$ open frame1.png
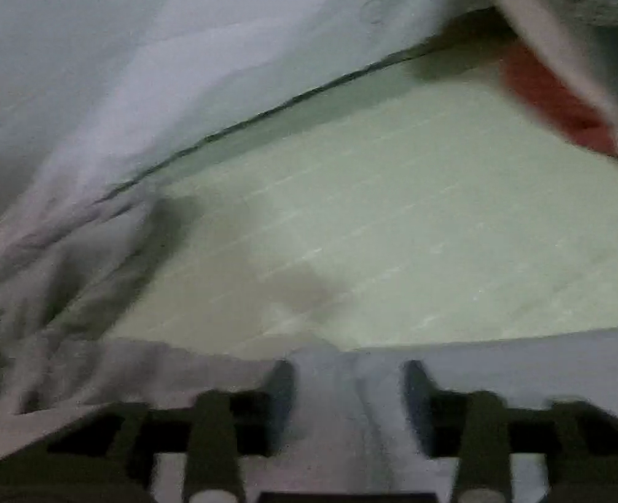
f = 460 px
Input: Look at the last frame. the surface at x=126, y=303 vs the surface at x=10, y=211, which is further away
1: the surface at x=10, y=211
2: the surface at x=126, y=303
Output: 1
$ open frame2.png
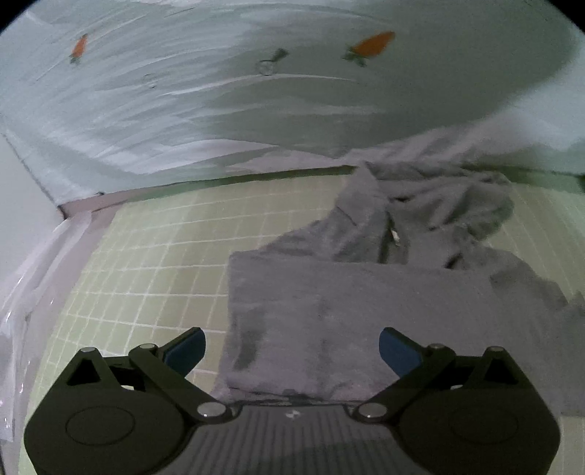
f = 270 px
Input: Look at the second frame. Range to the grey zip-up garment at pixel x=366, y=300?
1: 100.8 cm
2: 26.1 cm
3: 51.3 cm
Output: 2
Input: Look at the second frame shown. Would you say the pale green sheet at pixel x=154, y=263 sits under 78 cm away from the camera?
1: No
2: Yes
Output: 2
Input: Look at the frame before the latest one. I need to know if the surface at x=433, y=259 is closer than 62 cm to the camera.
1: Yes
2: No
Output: 1
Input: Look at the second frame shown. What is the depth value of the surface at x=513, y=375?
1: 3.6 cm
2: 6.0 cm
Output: 2
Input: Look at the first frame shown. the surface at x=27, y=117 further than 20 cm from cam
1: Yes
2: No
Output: 1
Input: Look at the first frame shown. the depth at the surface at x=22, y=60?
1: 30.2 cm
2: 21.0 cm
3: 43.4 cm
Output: 1
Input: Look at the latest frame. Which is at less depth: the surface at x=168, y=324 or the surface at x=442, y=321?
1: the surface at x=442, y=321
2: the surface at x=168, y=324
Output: 1
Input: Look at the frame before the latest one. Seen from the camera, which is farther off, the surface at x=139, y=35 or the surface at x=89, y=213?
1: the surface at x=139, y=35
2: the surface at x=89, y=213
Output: 2
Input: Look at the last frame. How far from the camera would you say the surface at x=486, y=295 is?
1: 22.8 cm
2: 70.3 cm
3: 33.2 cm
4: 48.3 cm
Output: 1
